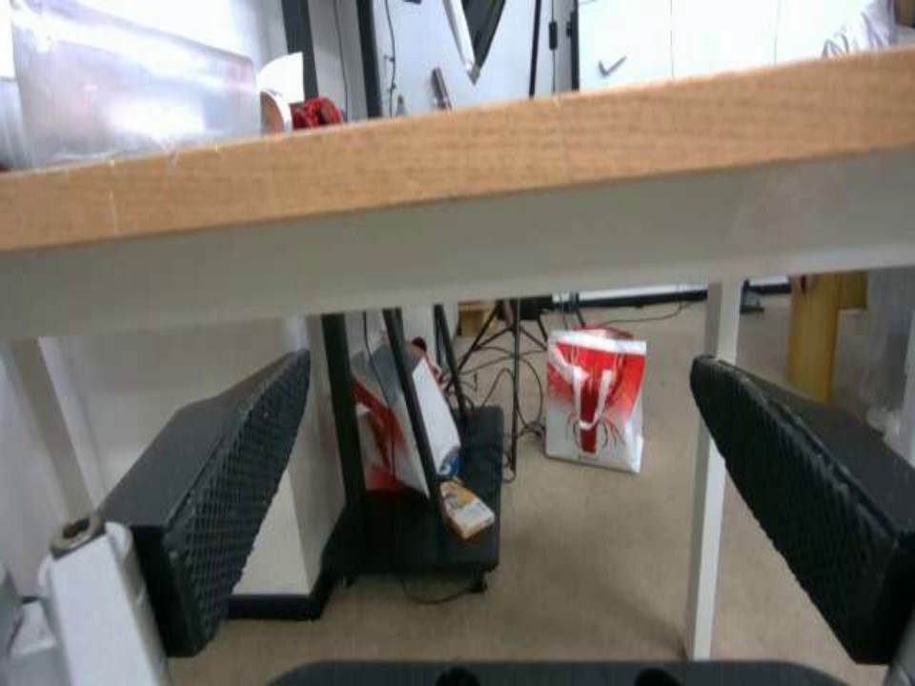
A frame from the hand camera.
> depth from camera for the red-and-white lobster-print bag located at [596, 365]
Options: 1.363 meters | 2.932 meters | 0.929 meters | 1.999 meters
1.363 meters
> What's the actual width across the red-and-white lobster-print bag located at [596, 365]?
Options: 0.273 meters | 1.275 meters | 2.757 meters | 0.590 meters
0.273 meters
